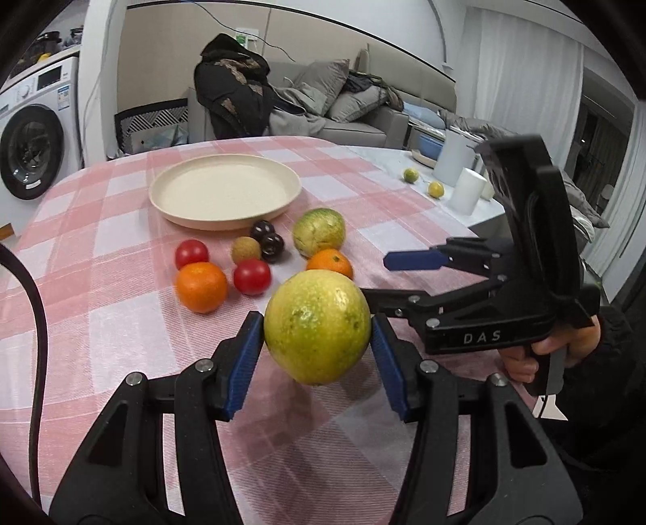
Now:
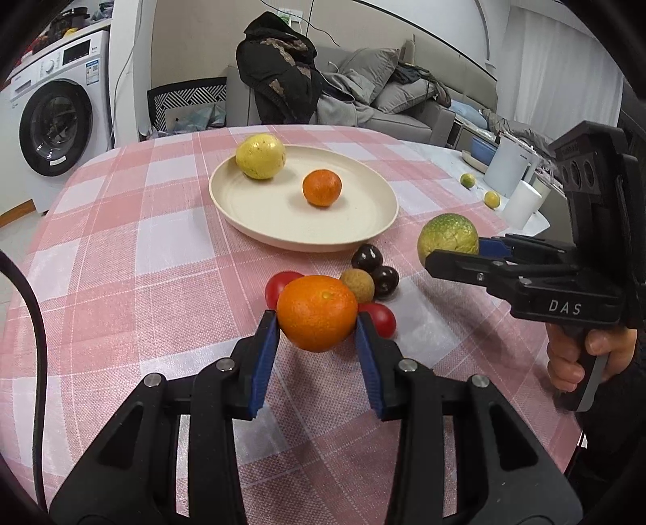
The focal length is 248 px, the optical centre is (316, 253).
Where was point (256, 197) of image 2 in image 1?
[187, 197]
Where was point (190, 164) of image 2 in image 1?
[142, 177]
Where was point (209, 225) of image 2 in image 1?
[149, 219]
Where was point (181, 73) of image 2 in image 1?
[145, 96]
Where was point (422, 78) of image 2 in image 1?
[374, 85]
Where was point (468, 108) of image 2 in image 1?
[424, 110]
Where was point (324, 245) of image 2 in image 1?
[223, 221]
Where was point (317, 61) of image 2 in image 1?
[272, 77]
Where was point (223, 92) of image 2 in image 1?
[184, 113]
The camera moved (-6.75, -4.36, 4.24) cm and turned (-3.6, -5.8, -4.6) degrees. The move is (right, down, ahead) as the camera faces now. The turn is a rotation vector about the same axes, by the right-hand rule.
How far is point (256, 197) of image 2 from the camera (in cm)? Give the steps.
In image 1: (187, 197)
Lens distortion: too large to triangulate
Estimated depth ≈ 25.1 cm
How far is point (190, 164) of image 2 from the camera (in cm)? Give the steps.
In image 1: (142, 177)
Lens distortion: too large to triangulate
Estimated depth ≈ 29.2 cm
